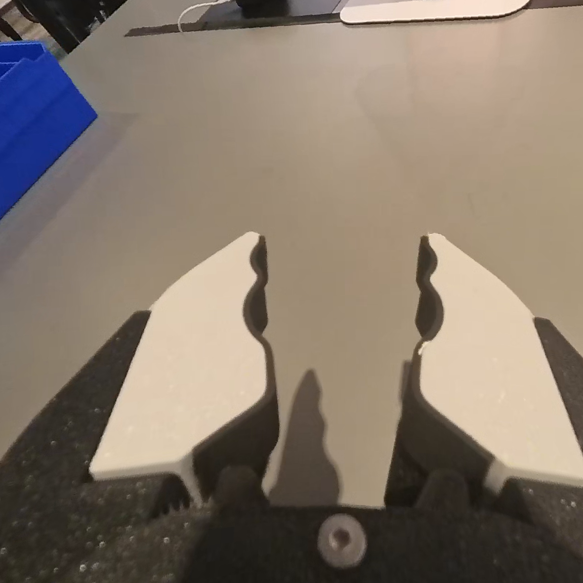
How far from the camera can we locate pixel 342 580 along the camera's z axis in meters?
0.048

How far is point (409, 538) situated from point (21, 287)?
0.488 m

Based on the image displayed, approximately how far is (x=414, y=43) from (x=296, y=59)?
0.147m

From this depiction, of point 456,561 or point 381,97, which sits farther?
point 381,97

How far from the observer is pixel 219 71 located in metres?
0.530

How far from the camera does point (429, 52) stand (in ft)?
1.269

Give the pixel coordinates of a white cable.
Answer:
[209, 3]

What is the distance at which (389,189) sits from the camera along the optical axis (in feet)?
1.050

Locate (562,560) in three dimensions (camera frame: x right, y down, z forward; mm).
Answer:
(33, 32, 46)

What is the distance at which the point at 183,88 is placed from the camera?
21.33 inches

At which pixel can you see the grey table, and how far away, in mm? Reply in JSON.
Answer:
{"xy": [435, 126], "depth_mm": 333}

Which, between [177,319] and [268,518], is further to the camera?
[177,319]

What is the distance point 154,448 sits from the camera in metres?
0.068

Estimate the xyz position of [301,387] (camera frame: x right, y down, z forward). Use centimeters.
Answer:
(0.9, 6.2, 27.0)

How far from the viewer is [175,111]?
51.6 cm

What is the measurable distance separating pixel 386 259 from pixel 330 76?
0.261m

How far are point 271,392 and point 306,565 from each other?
0.030 meters

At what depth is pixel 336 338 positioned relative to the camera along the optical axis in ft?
0.906

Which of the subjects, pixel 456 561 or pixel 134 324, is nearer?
pixel 456 561
